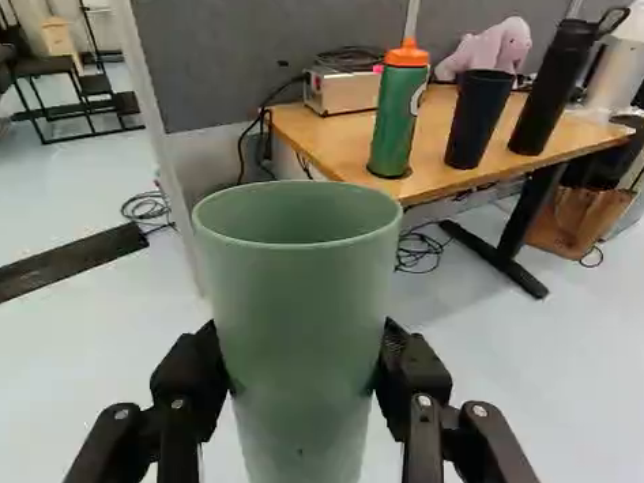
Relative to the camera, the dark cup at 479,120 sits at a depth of 0.607 metres.
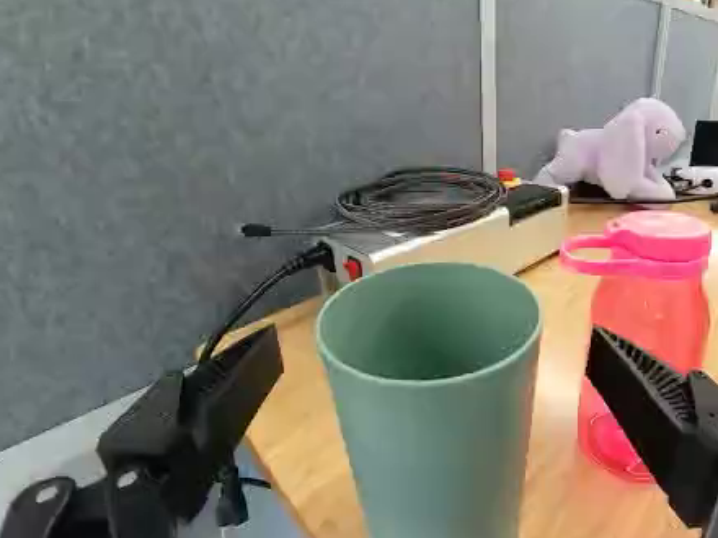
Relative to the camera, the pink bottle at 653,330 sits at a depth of 0.190 metres.
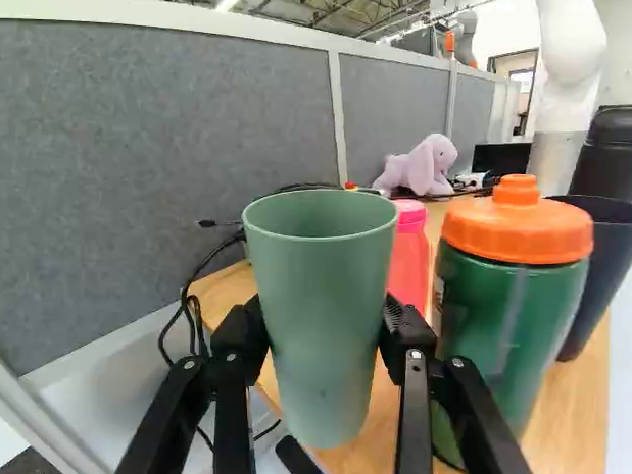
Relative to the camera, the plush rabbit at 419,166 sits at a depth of 0.757 metres.
